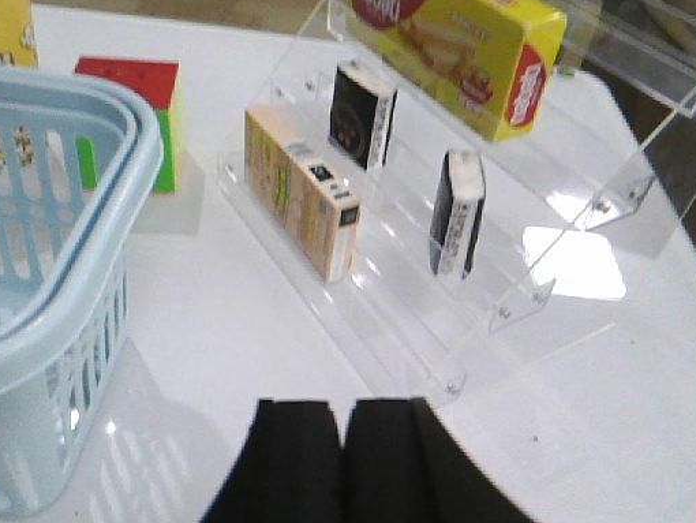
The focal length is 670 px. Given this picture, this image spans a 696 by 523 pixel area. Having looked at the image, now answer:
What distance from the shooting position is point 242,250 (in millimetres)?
577

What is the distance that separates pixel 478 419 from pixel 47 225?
32.7 centimetres

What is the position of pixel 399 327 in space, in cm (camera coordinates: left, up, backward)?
(-4.1, -5.2, -53.6)

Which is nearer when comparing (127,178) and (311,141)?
(127,178)

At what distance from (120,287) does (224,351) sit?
99mm

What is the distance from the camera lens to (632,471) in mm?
467

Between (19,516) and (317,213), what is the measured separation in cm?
28.4

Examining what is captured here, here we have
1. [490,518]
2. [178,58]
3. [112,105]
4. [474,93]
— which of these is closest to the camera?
[490,518]

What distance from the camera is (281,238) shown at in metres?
0.590

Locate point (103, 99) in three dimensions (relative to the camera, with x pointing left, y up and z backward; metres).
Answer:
(0.141, 0.094, -0.387)

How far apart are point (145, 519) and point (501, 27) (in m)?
0.372

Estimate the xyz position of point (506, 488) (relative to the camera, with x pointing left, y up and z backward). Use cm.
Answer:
(-10.4, -14.8, -44.4)

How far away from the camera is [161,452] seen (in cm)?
43.1

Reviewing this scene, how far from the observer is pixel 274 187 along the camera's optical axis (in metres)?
0.577

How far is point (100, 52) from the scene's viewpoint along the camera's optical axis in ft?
2.631

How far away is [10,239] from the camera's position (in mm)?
469

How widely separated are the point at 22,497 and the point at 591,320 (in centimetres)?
44.1

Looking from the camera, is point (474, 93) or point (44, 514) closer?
point (44, 514)

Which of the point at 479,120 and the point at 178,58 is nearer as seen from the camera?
the point at 479,120

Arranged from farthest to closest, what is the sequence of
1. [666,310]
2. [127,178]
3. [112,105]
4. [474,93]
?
[666,310]
[474,93]
[112,105]
[127,178]

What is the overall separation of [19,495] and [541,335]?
0.390 meters

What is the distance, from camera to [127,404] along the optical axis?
17.82 inches

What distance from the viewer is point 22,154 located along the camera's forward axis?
461 mm
